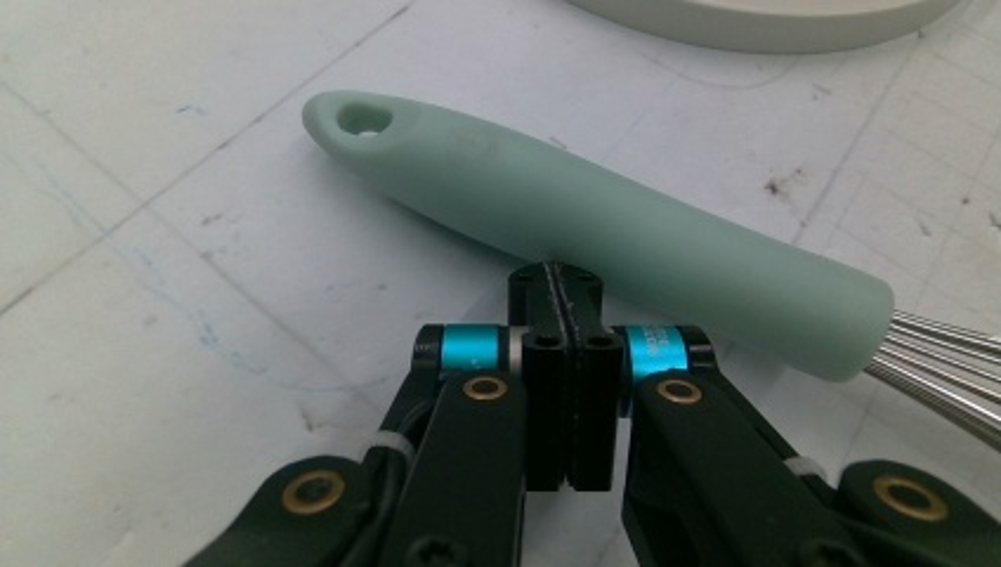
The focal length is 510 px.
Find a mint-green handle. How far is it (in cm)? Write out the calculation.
Position in the image: (527, 197)
Edge pixels: (305, 108), (879, 339)
Size in pixels = sqrt((879 - 305)^2 + (339 - 108)^2) = 619 px
True size: about 13.0 cm
Distance = focal length * true size / size in pixels = 510 * 13.0 / 619 = 10.7 cm
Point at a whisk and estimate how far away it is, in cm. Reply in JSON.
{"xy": [933, 357], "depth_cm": 9.9}
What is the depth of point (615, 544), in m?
0.099
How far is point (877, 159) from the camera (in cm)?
14.0
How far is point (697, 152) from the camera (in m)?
0.137
